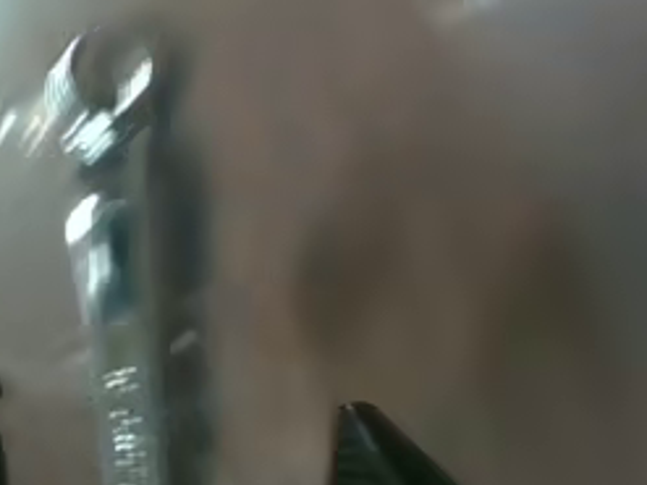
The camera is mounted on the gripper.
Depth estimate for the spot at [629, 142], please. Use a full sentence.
Relative to the camera, the spot at [629, 142] sits at a depth of 15.6 centimetres.
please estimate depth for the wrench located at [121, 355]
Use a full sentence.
Relative to the camera, the wrench located at [121, 355] sits at a depth of 15.7 centimetres.
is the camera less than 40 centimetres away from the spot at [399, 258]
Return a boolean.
true
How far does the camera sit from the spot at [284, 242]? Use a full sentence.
The spot at [284, 242] lies at roughly 15.4 centimetres from the camera.
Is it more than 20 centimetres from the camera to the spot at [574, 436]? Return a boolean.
false
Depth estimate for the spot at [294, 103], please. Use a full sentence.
In camera coordinates, the spot at [294, 103] has a depth of 14.9 centimetres.
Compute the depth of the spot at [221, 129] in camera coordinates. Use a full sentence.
The distance between the lens and the spot at [221, 129] is 14.9 centimetres.
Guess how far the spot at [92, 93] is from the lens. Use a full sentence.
From the lens, the spot at [92, 93] is about 14.5 centimetres away.
